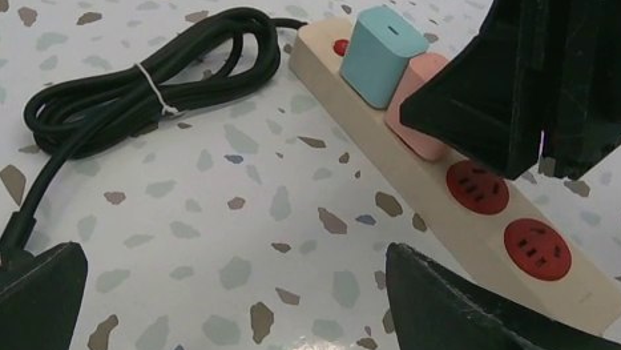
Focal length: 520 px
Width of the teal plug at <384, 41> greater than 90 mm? no
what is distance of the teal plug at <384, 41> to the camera It's about 11 in away.
